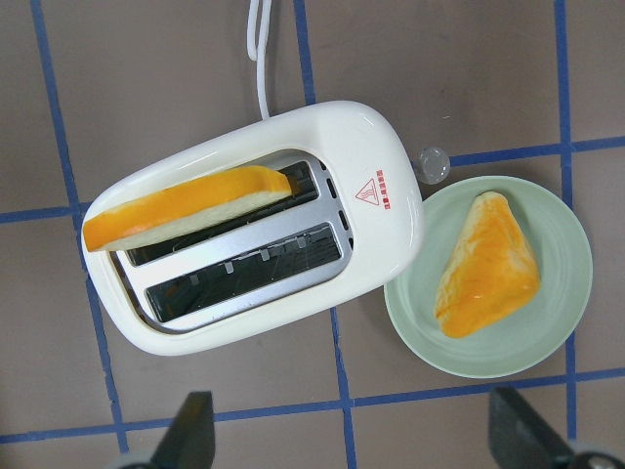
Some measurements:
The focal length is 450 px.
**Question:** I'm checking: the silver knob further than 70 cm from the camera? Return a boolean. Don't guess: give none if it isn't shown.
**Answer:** False

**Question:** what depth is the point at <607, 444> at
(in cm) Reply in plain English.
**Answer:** It's roughly 48.8 cm from the lens.

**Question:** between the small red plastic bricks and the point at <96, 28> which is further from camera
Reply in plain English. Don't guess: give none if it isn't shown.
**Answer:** none

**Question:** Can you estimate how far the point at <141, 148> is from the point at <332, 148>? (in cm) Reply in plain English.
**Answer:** roughly 24.3 cm

